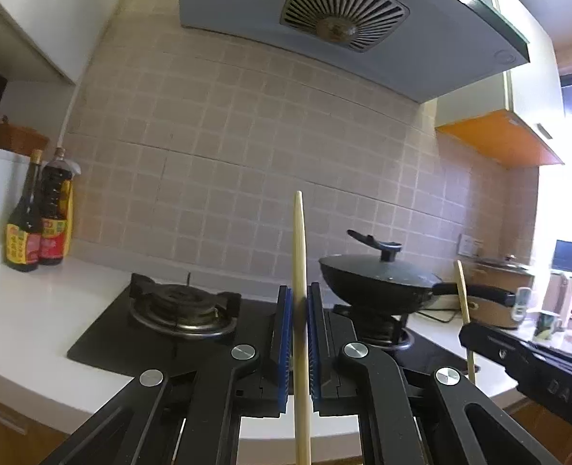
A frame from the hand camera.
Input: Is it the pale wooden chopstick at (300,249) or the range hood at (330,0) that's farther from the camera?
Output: range hood
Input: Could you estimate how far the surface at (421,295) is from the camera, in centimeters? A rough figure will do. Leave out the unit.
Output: 52
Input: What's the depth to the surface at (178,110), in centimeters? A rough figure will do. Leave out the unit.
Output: 75
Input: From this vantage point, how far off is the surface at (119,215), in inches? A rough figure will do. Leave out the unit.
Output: 29
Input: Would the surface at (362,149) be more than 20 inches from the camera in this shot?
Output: yes
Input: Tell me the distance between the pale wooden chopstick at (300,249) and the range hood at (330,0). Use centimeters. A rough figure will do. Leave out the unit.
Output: 71
